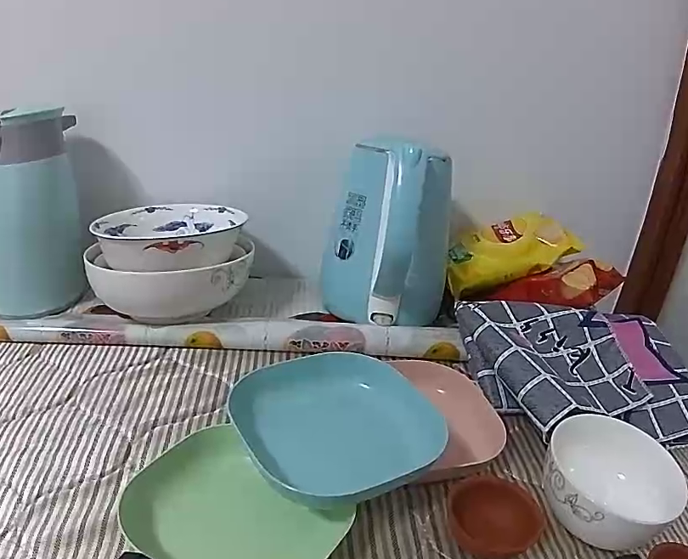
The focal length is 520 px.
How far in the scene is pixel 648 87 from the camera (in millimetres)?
651

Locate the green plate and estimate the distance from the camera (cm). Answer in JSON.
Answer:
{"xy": [234, 520], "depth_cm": 32.3}

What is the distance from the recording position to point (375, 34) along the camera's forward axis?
609mm

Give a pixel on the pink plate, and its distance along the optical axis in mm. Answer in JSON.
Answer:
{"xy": [464, 414], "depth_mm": 443}

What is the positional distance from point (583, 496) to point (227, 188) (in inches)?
21.47

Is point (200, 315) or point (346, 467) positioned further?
point (200, 315)

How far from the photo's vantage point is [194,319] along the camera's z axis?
1.797 feet

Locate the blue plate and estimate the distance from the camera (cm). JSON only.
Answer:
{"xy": [336, 426], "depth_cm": 37.9}

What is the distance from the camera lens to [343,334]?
52.8 cm

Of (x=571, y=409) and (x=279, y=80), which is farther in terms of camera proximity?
(x=279, y=80)

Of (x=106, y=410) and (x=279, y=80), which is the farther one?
(x=279, y=80)

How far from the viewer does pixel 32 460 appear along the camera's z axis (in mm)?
353

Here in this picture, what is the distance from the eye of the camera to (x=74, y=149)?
24.10 inches

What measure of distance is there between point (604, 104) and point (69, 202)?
2.324ft

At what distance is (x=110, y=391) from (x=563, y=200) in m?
0.64

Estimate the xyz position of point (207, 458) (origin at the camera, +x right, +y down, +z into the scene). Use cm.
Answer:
(-10.3, 12.9, 36.3)

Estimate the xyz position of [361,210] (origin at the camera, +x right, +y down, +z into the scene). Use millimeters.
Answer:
(18, -74, 553)

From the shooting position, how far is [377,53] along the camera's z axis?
2.033 feet

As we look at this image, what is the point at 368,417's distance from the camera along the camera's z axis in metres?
0.39

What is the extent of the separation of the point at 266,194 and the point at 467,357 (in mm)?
329

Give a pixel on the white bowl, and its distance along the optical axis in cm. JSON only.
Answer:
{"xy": [617, 479], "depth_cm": 36.8}
